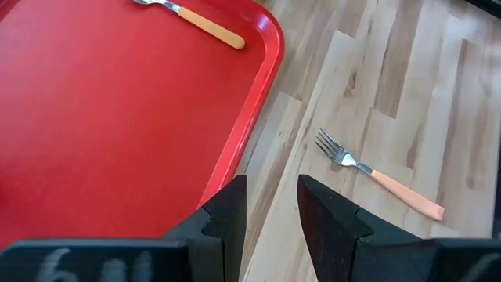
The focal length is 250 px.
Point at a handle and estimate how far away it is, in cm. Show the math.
Position in the image: (416, 200)
Opposite edges: (371, 175), (442, 215)
Span in the image = sqrt((442 - 371)^2 + (215 - 175)^2) = 81 px
Actual span: about 11.6 cm
Distance from the camera = focal length * actual span / span in the image = 250 * 11.6 / 81 = 35.8 cm
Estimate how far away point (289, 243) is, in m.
0.301
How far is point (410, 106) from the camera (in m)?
0.392
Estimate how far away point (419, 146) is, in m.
0.376
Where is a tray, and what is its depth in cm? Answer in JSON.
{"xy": [133, 96], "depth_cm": 30.6}
